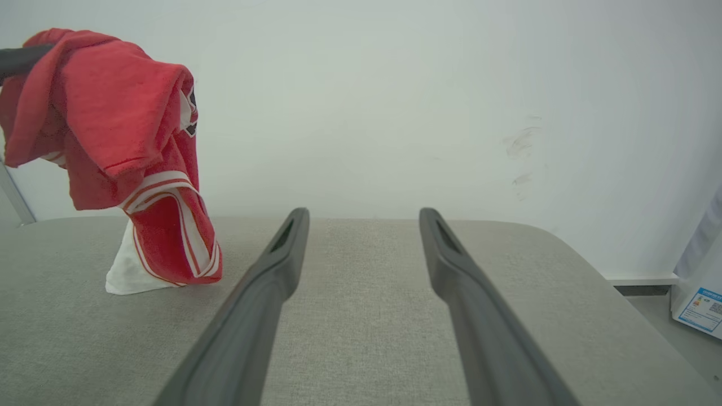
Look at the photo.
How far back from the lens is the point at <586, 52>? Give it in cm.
Roughly 54.5cm.
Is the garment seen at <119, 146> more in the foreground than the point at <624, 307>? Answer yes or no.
yes
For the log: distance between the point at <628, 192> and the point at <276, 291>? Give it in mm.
I'd say 909mm.
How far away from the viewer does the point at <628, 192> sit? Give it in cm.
Depth: 66.0cm.
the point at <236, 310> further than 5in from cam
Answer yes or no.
no
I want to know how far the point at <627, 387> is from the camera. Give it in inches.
I'd say 9.3in.
